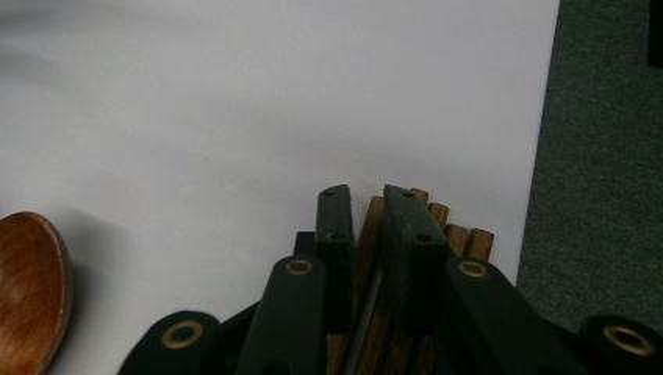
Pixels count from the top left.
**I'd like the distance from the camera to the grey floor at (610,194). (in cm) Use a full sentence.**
The distance between the lens and the grey floor at (610,194) is 86.5 cm.

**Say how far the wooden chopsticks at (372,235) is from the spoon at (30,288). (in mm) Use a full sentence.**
The Euclidean distance from the wooden chopsticks at (372,235) to the spoon at (30,288) measures 103 mm.

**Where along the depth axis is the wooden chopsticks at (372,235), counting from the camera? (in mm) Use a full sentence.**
Looking through the camera, the wooden chopsticks at (372,235) is about 95 mm away.

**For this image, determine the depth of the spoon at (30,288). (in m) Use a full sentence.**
In this image, the depth of the spoon at (30,288) is roughly 0.101 m.

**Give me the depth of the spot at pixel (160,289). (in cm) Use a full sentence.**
From the lens, the spot at pixel (160,289) is about 11.1 cm away.

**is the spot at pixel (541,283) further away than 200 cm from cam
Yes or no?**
No

